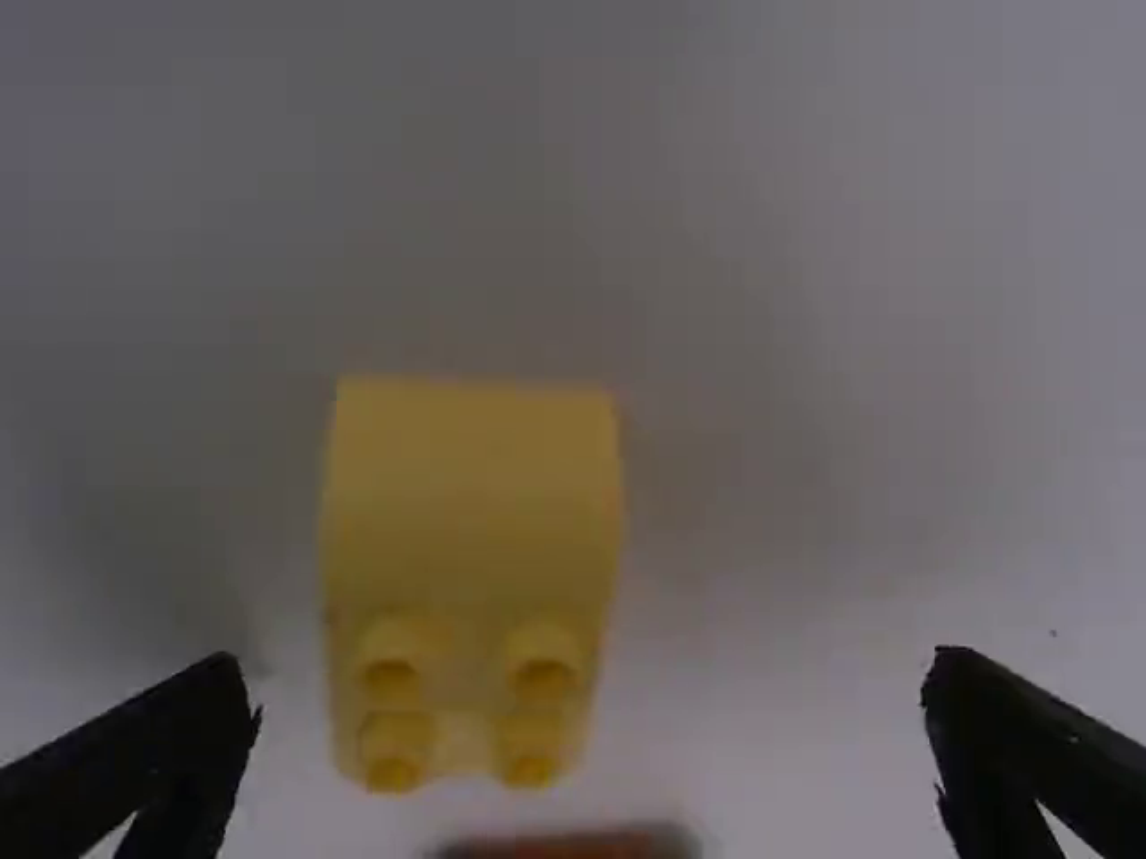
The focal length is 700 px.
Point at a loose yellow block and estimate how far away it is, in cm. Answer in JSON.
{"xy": [470, 539], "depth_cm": 7.0}
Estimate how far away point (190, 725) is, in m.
0.08
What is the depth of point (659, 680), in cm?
11.7
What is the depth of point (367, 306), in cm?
7.7
